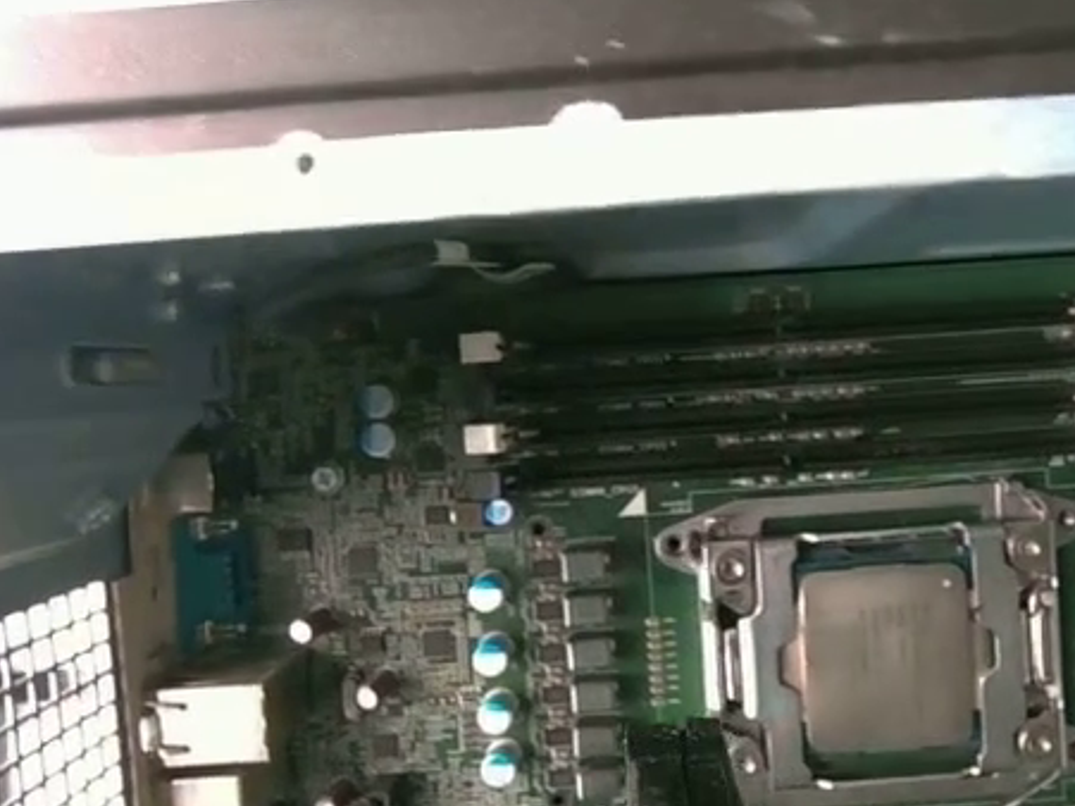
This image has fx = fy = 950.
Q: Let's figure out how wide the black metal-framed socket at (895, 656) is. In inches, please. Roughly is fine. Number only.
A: 3
